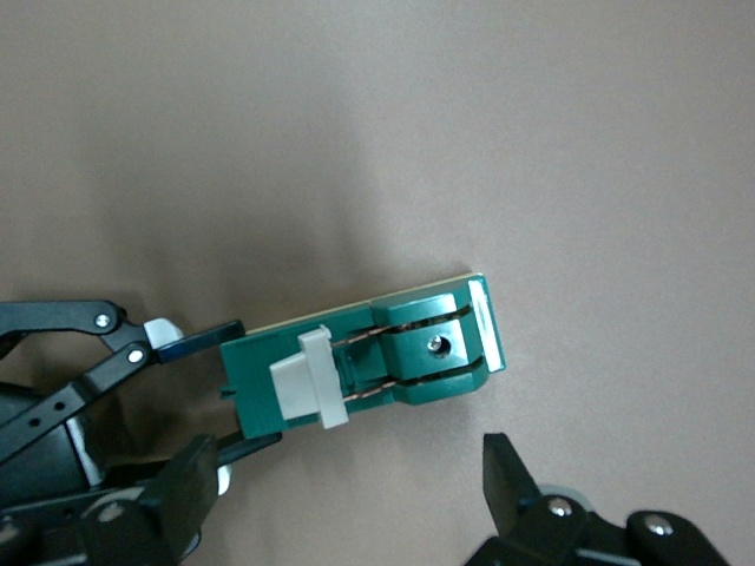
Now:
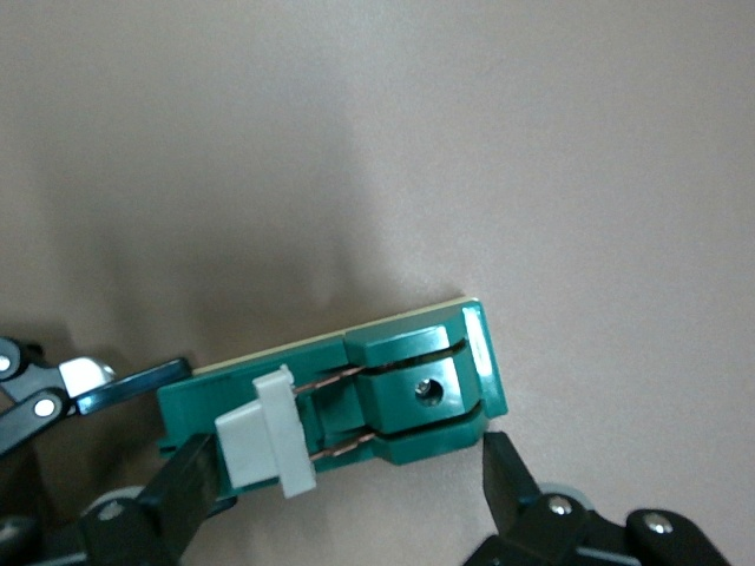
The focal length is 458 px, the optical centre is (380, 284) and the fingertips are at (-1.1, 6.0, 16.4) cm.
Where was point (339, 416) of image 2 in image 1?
[366, 367]
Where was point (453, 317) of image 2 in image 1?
[460, 287]
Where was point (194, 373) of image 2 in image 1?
[247, 332]
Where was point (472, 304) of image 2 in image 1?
[477, 278]
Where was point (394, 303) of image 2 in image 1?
[411, 278]
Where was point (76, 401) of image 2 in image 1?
[157, 352]
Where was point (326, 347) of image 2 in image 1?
[355, 311]
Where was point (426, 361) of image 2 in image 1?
[437, 322]
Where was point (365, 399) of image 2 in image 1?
[387, 353]
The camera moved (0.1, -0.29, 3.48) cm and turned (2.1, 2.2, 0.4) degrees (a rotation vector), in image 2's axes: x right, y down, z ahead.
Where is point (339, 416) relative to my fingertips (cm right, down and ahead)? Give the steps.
In image 1: (366, 367)
Lens distortion: small
Without the rotation = (366, 367) rotated by (-2.1, -2.2, -0.4) degrees = (349, 385)
Disparity in y = 385 − 416 = -31 px
Pixels from centre = 385 − 284 = 101 px
Depth = (focal length × move down − pixels from centre × move ahead) / disparity = (458 × (-0.29) − 101 × 3.48) / (-31) = (-132.82 − 351.48) / (-31) = -484.3 / (-31) = 15.6 cm
Right of the camera = (x − centre x) × depth / focal length = (339 − 380) × 15.6 / 458 = -1.4 cm
Down from the camera = (y − centre y) × depth / focal length = (416 − 284) × 15.6 / 458 = 4.5 cm
Offset = (right, down, depth) − fingertips = (-1.4, 4.5, 15.6) − (-1.1, 6.0, 16.4) = (-0.3, -1.5, -0.8) cm
Between the fingers? maybe
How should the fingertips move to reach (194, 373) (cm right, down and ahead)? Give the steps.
In image 1: (247, 332)
Lens distortion: small
Without the rotation = (247, 332) rotated by (-2.1, -2.2, -0.4) degrees = (227, 351)
Disparity in x = 227 − 194 = 33 px
Pixels from centre = 227 − 380 = -153 px
Depth = (focal length × move right − pixels from centre × move ahead) / disparity = (458 × 0.1 − (-153) × 3.48) / 33 = (45.8 − (-532.44)) / 33 = 578.24 / 33 = 17.5 cm
Right of the camera = (x − centre x) × depth / focal length = (194 − 380) × 17.5 / 458 = -7.1 cm
Down from the camera = (y − centre y) × depth / focal length = (373 − 284) × 17.5 / 458 = 3.4 cm
Offset = (right, down, depth) − fingertips = (-7.1, 3.4, 17.5) − (-1.1, 6.0, 16.4) = (-6.0, -2.6, 1.1) cm
Between the fingers? no
